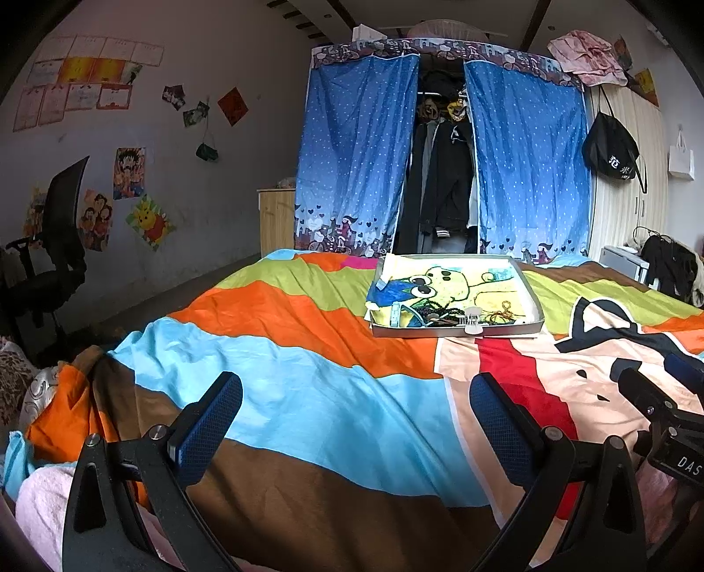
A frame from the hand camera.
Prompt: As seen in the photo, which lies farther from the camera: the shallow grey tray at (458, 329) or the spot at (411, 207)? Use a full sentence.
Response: Comparing the spot at (411, 207) and the shallow grey tray at (458, 329), the more distant object is the spot at (411, 207).

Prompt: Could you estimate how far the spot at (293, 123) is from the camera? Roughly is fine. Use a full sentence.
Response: The distance from the camera to the spot at (293, 123) comes out to 9 feet.

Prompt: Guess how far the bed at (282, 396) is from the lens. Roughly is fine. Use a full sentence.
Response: Seen from the camera, the bed at (282, 396) lies at a depth of 1 foot.

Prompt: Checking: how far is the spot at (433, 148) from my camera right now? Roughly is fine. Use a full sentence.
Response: From where the picture was taken, the spot at (433, 148) is about 4 feet away.

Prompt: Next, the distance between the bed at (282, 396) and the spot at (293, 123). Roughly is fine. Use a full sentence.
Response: The actual distance between the bed at (282, 396) and the spot at (293, 123) is close to 11 feet.

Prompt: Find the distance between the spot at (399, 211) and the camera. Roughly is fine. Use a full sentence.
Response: The z-distance from the camera to the spot at (399, 211) is 4 feet.

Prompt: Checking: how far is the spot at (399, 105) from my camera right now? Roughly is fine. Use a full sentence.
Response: The depth of the spot at (399, 105) is 4 feet.

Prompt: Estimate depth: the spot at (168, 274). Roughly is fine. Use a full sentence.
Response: The range from the camera to the spot at (168, 274) is 6 feet.

